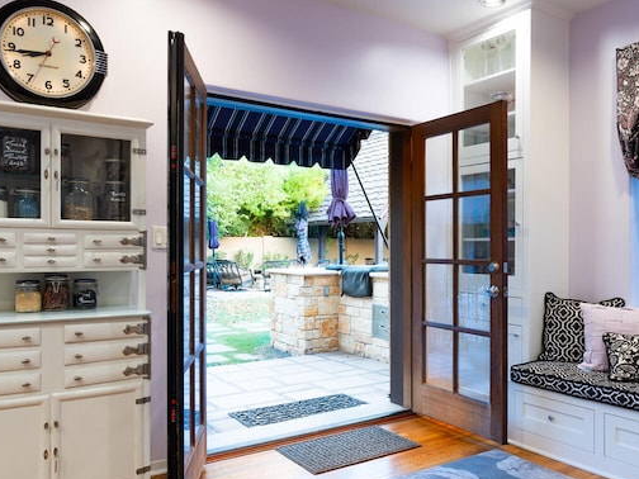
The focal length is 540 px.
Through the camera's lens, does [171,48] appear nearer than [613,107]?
Yes

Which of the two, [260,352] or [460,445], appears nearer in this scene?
[460,445]

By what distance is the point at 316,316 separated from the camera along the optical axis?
6.13 metres

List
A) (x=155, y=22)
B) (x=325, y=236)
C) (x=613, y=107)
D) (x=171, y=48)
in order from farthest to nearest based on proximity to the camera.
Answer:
1. (x=325, y=236)
2. (x=613, y=107)
3. (x=155, y=22)
4. (x=171, y=48)

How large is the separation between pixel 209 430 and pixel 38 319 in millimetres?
1666

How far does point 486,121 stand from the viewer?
3.19 meters

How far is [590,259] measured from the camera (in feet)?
11.4

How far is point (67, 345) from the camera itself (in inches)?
87.6

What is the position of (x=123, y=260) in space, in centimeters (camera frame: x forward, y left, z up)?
(244, 88, -9)

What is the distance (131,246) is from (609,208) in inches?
111

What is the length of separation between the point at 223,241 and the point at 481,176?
12914 mm

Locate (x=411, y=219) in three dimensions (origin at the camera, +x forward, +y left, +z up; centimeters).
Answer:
(379, -65, 14)

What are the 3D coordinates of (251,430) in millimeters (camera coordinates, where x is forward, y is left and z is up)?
(3478, 437, -1233)

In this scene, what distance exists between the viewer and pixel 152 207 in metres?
2.82

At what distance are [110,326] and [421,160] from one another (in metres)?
2.29

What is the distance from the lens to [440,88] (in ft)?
12.6

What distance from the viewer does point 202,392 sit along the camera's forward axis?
276 centimetres

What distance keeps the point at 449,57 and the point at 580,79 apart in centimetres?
89

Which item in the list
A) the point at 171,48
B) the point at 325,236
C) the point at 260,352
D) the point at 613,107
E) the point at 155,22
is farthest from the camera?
the point at 325,236

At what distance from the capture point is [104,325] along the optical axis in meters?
2.30

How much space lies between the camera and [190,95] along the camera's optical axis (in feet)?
7.96

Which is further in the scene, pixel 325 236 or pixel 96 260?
pixel 325 236

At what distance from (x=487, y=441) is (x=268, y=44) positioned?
268 centimetres
